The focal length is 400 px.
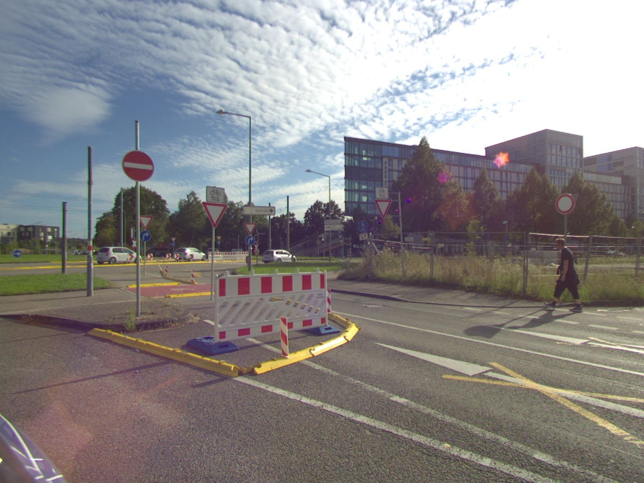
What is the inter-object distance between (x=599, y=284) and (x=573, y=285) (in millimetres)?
2551

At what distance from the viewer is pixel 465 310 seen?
979 centimetres

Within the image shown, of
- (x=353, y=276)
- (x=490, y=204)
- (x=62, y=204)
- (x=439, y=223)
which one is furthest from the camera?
(x=490, y=204)

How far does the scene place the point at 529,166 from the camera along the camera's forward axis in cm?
5789

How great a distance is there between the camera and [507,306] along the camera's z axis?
33.8 feet

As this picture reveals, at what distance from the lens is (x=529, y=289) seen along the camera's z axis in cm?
1170

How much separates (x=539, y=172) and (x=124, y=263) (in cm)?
5456

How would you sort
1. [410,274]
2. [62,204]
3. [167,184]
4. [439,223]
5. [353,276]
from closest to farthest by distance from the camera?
[167,184], [410,274], [353,276], [62,204], [439,223]

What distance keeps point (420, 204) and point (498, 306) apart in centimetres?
3479

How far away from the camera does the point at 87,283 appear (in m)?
15.7

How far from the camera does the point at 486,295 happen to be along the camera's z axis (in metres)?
12.2

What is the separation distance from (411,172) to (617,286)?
119 ft

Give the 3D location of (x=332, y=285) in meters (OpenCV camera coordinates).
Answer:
(0.46, 1.69, 15.97)

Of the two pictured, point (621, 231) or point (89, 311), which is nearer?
point (89, 311)

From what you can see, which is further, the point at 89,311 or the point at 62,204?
the point at 62,204

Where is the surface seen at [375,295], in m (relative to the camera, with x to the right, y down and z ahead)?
(1.71, 1.65, 12.74)

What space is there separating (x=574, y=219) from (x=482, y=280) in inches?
2164

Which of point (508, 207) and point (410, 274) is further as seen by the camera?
point (508, 207)

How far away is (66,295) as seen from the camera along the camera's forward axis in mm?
13584

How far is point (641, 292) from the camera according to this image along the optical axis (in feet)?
36.8

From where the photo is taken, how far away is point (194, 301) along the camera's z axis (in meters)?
11.5

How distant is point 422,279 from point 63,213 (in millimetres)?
18561

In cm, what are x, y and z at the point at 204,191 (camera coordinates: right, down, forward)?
(-327, -136, 1144)
